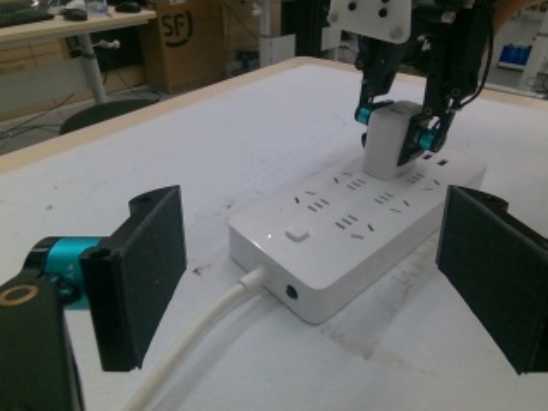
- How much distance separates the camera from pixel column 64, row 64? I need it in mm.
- Depth: 1675 mm.
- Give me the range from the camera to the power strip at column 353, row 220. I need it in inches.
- Close to 9.7 in.
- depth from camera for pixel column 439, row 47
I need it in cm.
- About 23.9 cm from the camera.
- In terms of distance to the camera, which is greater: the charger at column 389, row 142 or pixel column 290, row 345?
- Farther: the charger at column 389, row 142
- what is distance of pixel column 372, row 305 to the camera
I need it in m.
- Roughly 0.225 m from the viewpoint.
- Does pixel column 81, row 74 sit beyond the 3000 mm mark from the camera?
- no
